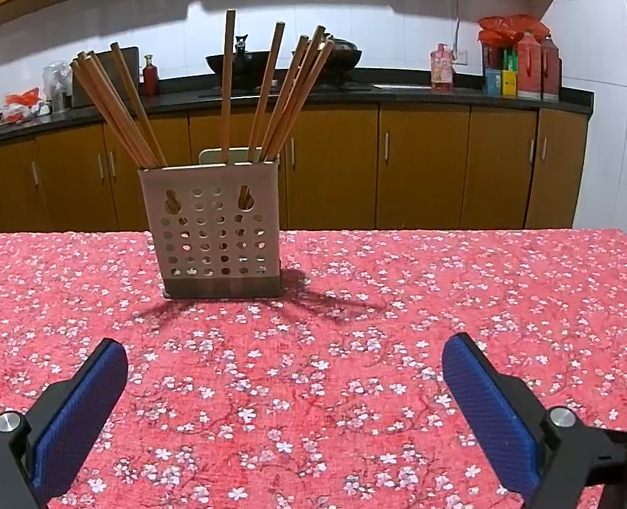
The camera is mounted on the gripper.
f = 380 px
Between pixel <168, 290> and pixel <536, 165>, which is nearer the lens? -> pixel <168, 290>
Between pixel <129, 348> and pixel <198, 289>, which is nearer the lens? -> pixel <129, 348>
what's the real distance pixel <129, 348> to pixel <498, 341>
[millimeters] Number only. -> 337
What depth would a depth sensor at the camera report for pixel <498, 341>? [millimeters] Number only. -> 316
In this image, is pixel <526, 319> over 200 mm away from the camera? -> yes
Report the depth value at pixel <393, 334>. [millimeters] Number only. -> 335
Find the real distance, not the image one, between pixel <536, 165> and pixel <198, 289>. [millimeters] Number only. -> 1733
